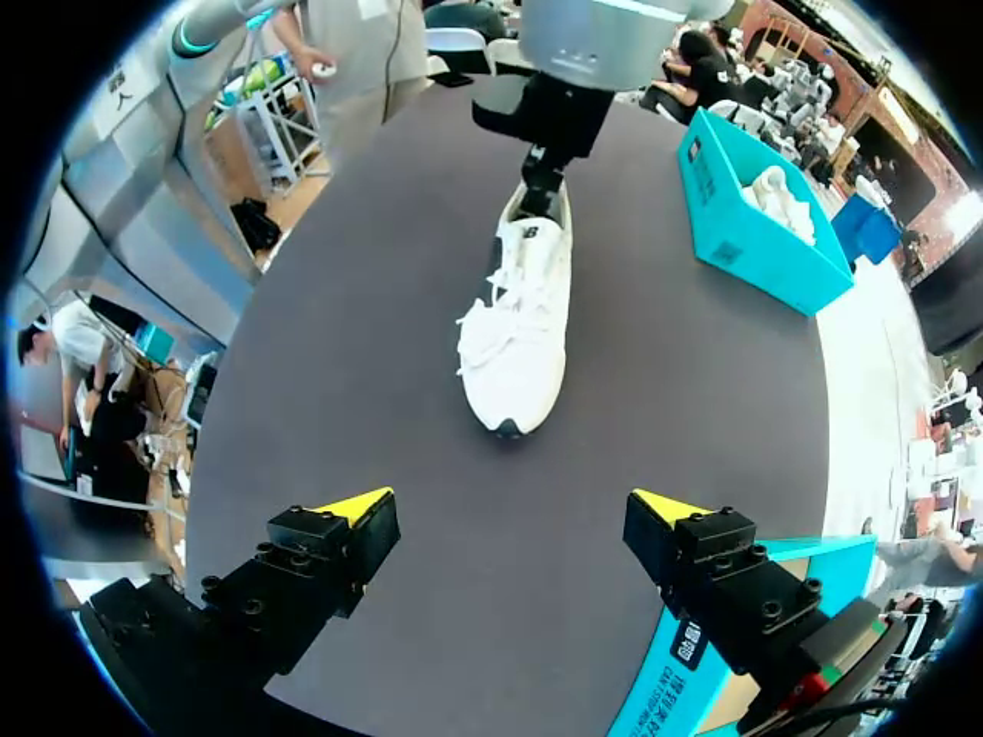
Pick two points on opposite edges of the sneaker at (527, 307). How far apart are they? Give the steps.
Actual size ≈ 9.0 cm
Edges: (473, 304), (566, 310)
Size in pixels = √((566 - 473)² + (310 - 304)²) = 93 px
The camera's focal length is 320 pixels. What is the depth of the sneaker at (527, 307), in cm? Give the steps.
Depth = focal length × actual size / size in pixels = 320 × 9.0 / 93 = 31.0 cm
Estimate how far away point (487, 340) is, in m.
0.285
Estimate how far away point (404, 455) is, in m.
0.315
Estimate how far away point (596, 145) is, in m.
0.509
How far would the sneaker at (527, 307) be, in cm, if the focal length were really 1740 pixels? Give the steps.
Depth = focal length × actual size / size in pixels = 1740 × 9.0 / 93 = 168.4 cm
